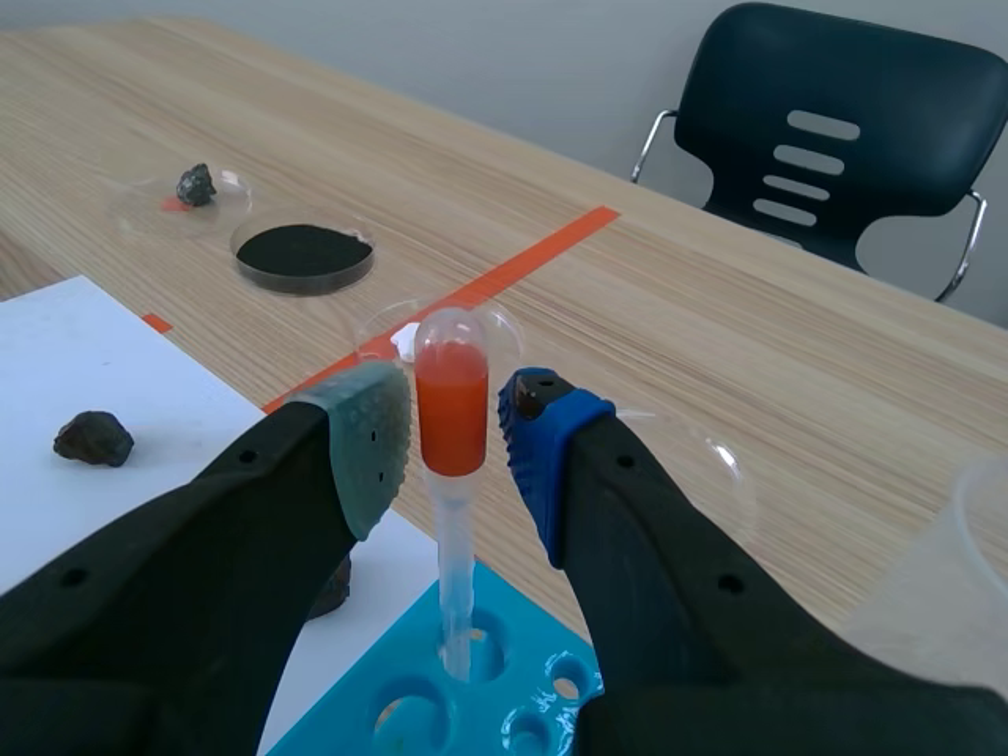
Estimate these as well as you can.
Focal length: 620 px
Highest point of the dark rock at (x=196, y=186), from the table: 0.8 inches
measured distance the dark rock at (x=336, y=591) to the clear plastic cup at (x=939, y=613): 7.4 inches
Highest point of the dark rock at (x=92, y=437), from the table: 0.7 inches
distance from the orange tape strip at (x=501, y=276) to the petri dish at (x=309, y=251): 4.9 inches
